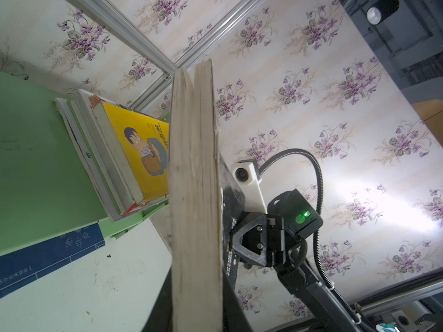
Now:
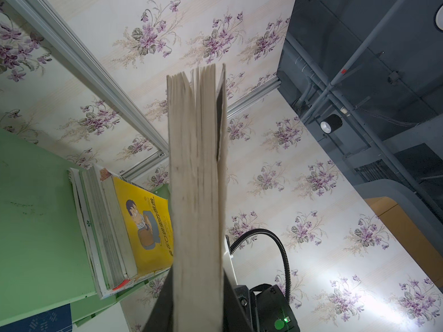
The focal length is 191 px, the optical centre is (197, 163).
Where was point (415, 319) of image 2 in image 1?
[438, 221]
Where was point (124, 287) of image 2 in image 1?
[135, 211]
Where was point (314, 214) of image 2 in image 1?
[343, 126]
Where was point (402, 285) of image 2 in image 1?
[433, 191]
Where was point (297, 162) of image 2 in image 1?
[329, 66]
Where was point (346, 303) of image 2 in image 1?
[365, 210]
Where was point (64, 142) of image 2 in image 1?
[57, 74]
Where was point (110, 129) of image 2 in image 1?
[102, 52]
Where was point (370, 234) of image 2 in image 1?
[408, 143]
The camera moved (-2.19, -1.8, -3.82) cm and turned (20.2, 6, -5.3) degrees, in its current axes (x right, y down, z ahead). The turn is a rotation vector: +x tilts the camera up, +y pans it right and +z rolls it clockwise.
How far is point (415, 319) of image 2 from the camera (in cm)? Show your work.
Match in image 1: (438, 221)
Lens distortion: small, but non-square pixels can throw off triangulation
Depth by eye ≈ 60.9 cm
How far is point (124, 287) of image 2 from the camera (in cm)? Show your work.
Match in image 1: (135, 211)
Lens distortion: small, but non-square pixels can throw off triangulation
Depth by eye ≈ 26.3 cm
